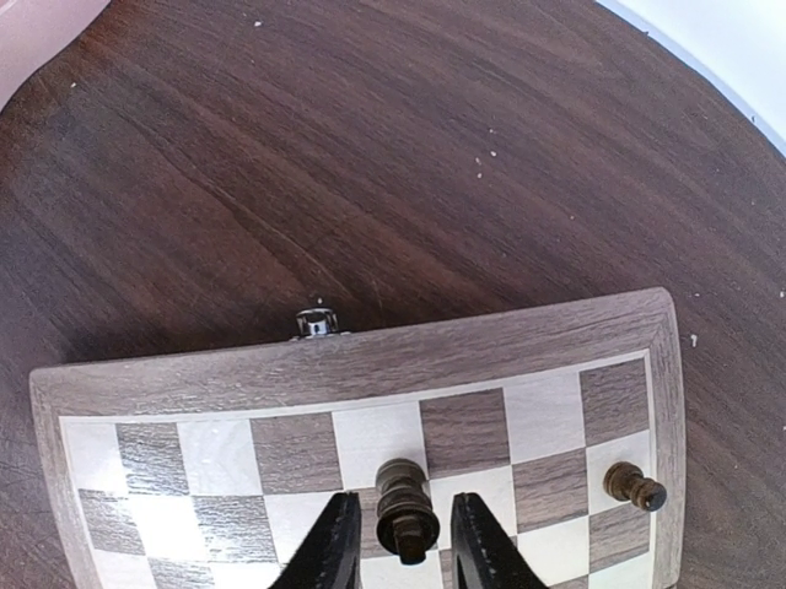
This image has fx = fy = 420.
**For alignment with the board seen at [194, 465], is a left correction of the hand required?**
yes

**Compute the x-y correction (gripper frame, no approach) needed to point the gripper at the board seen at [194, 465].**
Shift 7.9 centimetres left and 2.8 centimetres down.

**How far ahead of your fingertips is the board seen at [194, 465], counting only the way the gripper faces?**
Roughly 3.5 centimetres ahead of the tips.

